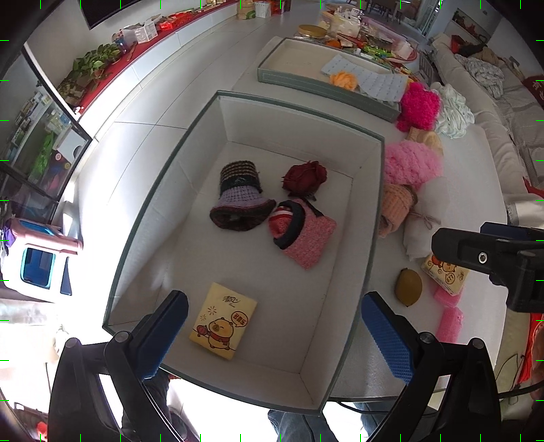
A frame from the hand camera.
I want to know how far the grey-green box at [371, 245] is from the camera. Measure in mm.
163 mm.
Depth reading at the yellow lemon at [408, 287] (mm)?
238 mm.
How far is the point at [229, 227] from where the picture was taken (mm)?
242 mm.
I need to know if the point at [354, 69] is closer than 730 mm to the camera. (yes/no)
Yes.
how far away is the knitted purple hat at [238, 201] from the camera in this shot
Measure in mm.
213 mm.
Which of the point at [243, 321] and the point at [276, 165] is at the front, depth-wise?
The point at [243, 321].
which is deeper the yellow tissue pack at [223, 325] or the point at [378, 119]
The point at [378, 119].
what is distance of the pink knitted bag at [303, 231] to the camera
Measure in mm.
217 mm.
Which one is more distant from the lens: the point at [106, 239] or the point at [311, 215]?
The point at [106, 239].
